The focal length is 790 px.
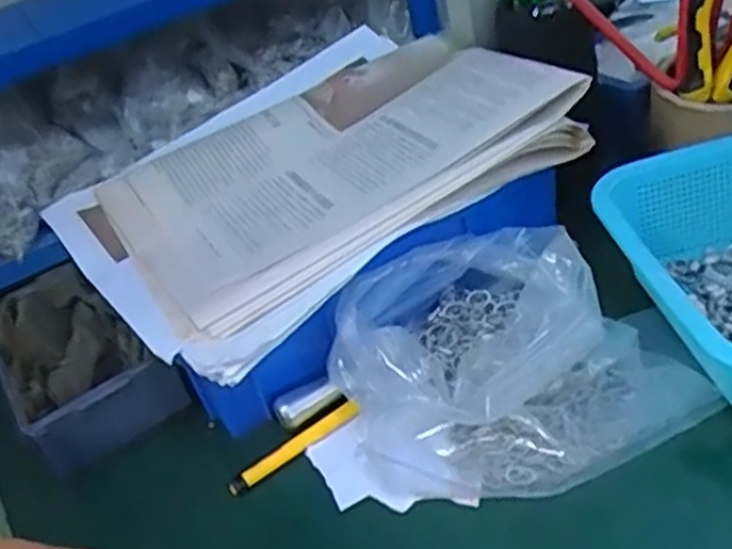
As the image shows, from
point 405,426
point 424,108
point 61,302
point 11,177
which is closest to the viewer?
point 405,426

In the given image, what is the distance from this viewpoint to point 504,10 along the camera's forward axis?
21.06 inches

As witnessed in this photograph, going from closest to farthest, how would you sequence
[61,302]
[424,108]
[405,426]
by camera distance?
[405,426], [424,108], [61,302]

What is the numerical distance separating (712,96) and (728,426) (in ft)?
0.71

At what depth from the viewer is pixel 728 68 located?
0.50 m

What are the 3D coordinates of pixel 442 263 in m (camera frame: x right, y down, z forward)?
(0.048, -0.007, 0.490)

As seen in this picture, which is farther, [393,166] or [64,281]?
[64,281]

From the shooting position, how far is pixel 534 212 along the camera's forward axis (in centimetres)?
51.4

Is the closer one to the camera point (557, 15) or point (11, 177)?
point (557, 15)

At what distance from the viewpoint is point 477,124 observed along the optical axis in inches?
18.35

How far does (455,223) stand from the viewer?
48.0 cm

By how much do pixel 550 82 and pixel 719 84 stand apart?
121 millimetres

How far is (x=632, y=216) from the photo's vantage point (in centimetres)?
49.7

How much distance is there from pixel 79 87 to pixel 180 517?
2.22m

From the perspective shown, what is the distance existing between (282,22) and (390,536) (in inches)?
66.00

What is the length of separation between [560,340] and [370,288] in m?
0.11

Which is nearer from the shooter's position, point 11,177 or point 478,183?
point 478,183

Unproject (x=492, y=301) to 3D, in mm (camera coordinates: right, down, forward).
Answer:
(78, 16, 486)

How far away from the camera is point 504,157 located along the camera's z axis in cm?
46.7

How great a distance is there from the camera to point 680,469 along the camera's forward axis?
0.41m

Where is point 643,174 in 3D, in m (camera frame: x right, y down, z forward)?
(0.173, -0.063, 0.491)

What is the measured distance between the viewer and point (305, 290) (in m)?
0.43

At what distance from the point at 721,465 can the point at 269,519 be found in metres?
0.24
